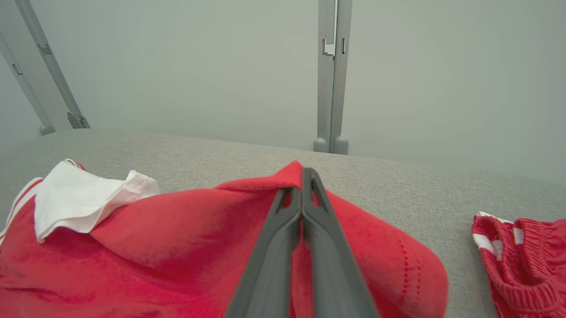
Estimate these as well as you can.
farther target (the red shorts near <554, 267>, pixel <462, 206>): Pixel <462, 206>.
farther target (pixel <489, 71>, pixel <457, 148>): Pixel <457, 148>.
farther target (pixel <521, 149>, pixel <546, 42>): Pixel <521, 149>.
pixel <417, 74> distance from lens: 551 mm.
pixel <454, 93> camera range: 546 mm.
